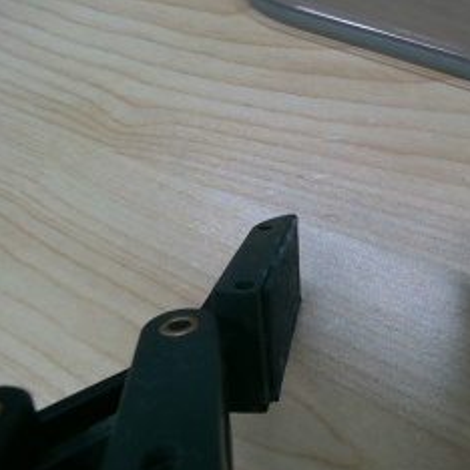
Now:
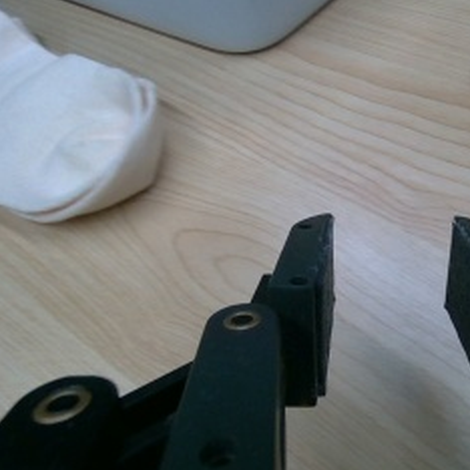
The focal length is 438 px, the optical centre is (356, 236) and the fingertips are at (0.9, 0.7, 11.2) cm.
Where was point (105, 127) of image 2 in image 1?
out of view
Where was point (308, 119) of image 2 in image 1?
[25, 37]
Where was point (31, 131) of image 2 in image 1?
out of view
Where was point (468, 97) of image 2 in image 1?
[222, 3]
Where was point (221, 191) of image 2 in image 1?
out of view
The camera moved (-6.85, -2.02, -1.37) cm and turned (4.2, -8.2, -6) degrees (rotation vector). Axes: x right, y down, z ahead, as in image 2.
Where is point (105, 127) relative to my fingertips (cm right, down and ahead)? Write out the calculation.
Same point in image 1: out of view, so can't triangulate
Estimated depth ≈ 18.3 cm
Right of the camera = (x - centre x) · depth / focal length = (105 - 356) · 18.3 / 438 = -10.5 cm
Down from the camera = (y - centre y) · depth / focal length = (127 - 236) · 18.3 / 438 = -4.6 cm
Offset = (right, down, depth) - fingertips = (-10.5, -4.6, 18.3) - (0.9, 0.7, 11.2) = (-11.4, -5.3, 7.1) cm
If I closed now, would that point be between the fingertips? no
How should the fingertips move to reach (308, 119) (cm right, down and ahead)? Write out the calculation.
Same point in image 1: (25, 37)
Lens distortion: small
Corrected for the turn = (25, 37) rotated by (-4.2, 8.2, 6) degrees = (140, 63)
Parallax in x = 140 - 308 = -168 px
Pixels from centre = 140 - 356 = -216 px
Depth = (focal length · move right - pixels from centre · move ahead) / parallax = (438 · (-6.85) - (-216) · (-1.37)) / (-168) = (-3000.3 - 295.92) / (-168) = -3296.22 / (-168) = 19.6 cm
Right of the camera = (x - centre x) · depth / focal length = (308 - 356) · 19.6 / 438 = -2.1 cm
Down from the camera = (y - centre y) · depth / focal length = (119 - 236) · 19.6 / 438 = -5.2 cm
Offset = (right, down, depth) - fingertips = (-2.1, -5.2, 19.6) - (0.9, 0.7, 11.2) = (-3.0, -5.9, 8.4) cm
If I closed now, would that point be between the fingertips? no
